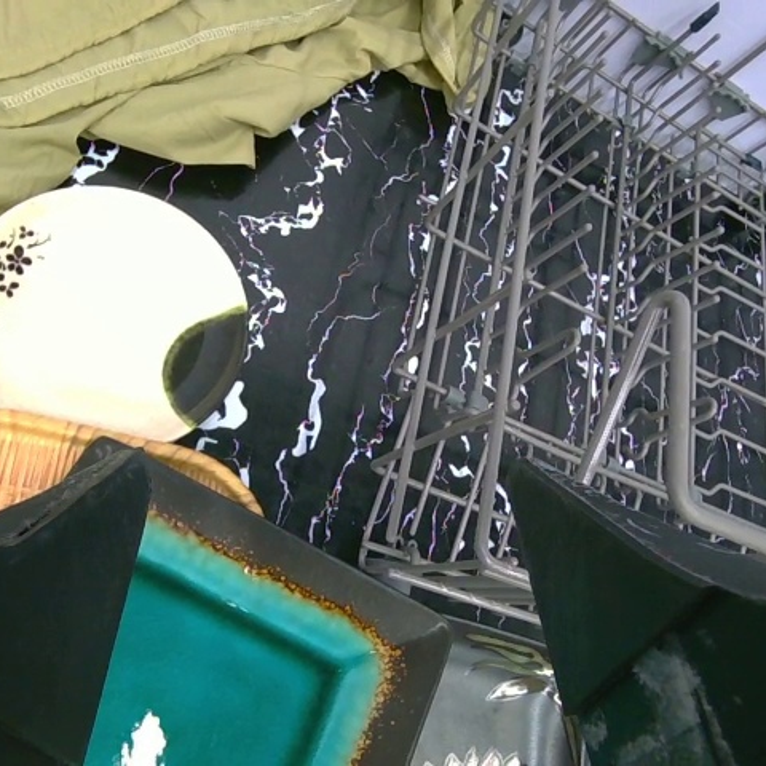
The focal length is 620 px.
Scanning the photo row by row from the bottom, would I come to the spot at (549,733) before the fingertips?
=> yep
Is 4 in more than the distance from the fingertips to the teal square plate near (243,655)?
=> nope
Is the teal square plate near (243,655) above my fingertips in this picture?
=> nope
